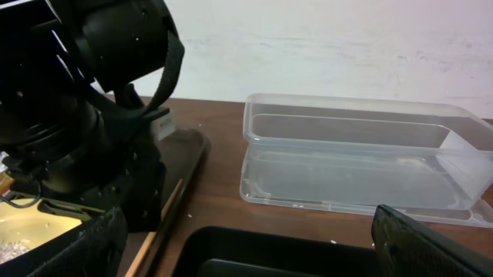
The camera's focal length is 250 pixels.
The forward distance from the fingertips along the tool axis to the black tray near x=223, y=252 is 11 cm.
The lateral correction needed for the black tray is to the left.
In gripper coordinates, the vertical delta from the gripper's pointing axis to the black tray is 14 cm down.
